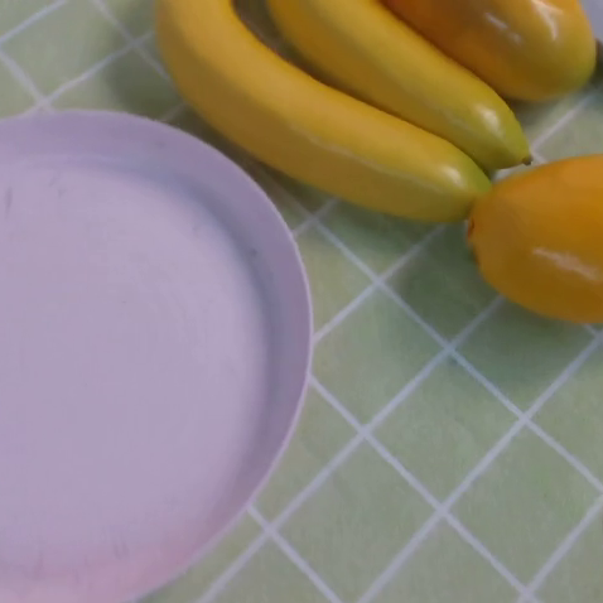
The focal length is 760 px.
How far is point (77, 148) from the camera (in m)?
0.325
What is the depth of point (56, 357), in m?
0.295
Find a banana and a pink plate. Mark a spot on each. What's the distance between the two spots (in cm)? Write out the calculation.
Banana: at (323, 138), depth: about 30.8 cm
Pink plate: at (150, 308), depth: about 30.5 cm
Offset across the image: about 9.7 cm
Depth offset = 30.8 - 30.5 = 0.3 cm
Total distance = sqrt(offset across the image^2 + depth offset^2) = sqrt(9.7^2 + 0.3^2) = 9.7 cm
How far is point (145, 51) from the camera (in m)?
0.359
